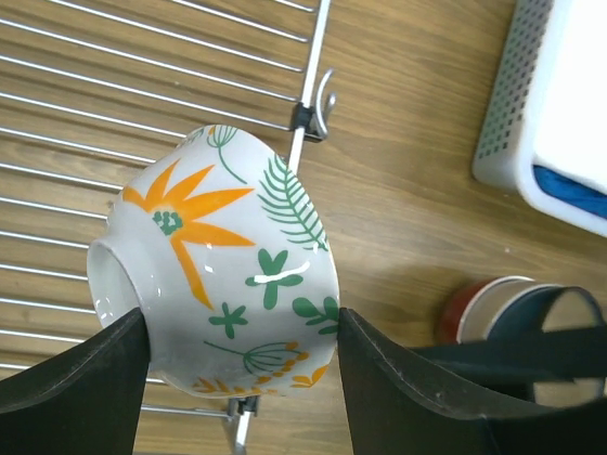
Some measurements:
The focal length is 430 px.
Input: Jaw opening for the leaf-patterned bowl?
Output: 3.5 inches
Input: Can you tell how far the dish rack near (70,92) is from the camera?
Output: 13.3 inches
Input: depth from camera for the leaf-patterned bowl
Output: 4.8 inches
